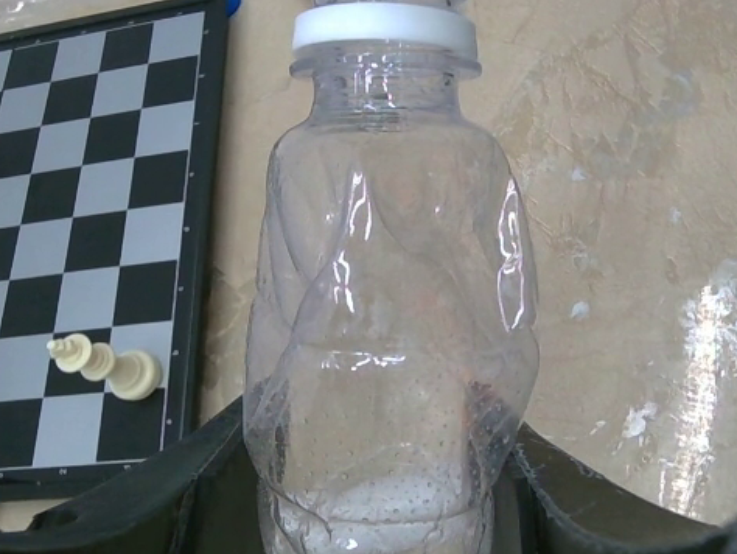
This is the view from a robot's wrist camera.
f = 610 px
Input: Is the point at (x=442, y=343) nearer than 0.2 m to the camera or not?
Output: Yes
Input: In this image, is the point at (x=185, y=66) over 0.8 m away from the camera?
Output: No
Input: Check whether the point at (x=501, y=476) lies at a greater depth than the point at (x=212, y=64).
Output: No
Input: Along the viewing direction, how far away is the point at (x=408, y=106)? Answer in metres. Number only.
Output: 0.093
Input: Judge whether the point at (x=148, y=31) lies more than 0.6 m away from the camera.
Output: No
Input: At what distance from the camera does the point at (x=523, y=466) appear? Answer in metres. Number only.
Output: 0.090
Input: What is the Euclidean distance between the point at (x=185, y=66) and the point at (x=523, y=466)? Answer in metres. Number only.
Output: 0.368
